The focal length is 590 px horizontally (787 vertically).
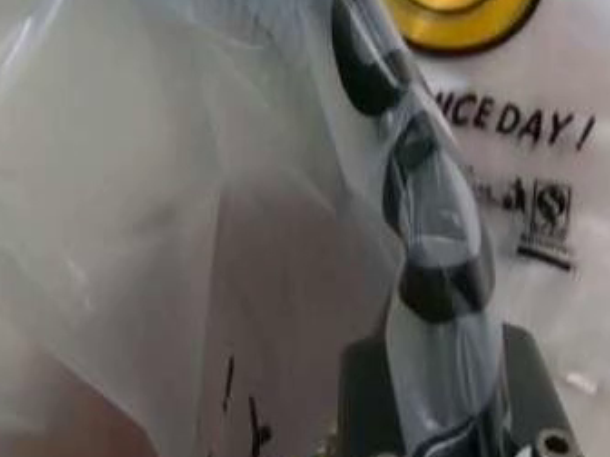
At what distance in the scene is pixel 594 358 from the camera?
1.211 ft

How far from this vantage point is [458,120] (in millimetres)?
390

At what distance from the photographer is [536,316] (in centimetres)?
38.5

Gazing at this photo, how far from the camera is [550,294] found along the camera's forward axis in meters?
0.38

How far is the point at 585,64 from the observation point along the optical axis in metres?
0.34

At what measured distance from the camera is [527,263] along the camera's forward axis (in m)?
0.38

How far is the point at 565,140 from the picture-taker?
35.0 centimetres

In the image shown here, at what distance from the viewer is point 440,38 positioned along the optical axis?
38.2cm

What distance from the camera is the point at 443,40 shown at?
38.1 cm
